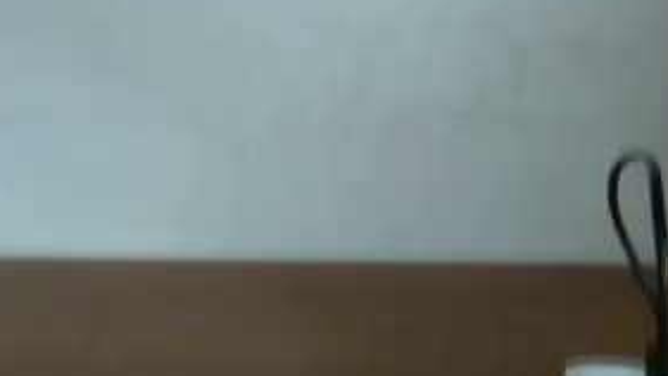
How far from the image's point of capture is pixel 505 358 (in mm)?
538

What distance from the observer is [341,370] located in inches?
20.74

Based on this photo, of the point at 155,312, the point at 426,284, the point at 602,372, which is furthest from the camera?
the point at 426,284

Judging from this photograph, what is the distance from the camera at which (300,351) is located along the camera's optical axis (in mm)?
548

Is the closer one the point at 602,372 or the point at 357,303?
the point at 602,372

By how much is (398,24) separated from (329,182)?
143 millimetres

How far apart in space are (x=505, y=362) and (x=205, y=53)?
1.065 ft

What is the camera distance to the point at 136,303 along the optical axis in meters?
0.609

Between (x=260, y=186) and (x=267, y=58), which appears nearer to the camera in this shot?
(x=267, y=58)

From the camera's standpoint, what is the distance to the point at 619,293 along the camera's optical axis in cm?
62.1

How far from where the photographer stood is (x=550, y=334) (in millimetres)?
568

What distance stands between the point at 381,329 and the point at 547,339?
0.120 m

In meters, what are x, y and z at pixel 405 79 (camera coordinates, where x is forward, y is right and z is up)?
(0.616, 0.058, 0.087)

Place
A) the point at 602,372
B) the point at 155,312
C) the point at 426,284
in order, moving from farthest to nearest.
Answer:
the point at 426,284
the point at 155,312
the point at 602,372

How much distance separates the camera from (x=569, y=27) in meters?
0.597

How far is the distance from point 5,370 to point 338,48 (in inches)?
13.02

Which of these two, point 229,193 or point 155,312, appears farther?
point 229,193

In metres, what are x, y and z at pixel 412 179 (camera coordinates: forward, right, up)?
(0.648, 0.066, 0.008)

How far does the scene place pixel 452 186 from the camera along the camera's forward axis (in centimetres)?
65.0

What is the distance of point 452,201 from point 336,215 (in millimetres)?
99

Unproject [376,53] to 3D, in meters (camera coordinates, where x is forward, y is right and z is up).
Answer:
(0.609, 0.034, 0.107)

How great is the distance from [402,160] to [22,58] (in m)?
0.319

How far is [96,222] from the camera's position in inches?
26.35
